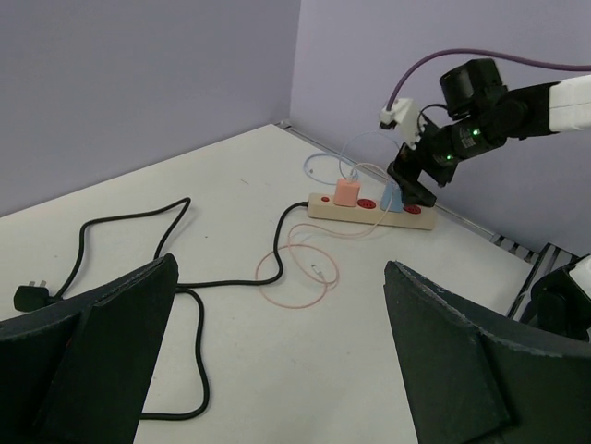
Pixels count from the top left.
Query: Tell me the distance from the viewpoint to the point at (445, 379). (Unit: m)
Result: 0.090
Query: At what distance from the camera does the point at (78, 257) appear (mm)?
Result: 545
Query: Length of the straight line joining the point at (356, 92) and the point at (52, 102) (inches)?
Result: 24.5
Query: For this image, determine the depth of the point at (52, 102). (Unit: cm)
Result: 57.3
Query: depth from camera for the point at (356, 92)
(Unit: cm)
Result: 86.1
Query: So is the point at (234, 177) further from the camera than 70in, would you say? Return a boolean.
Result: False
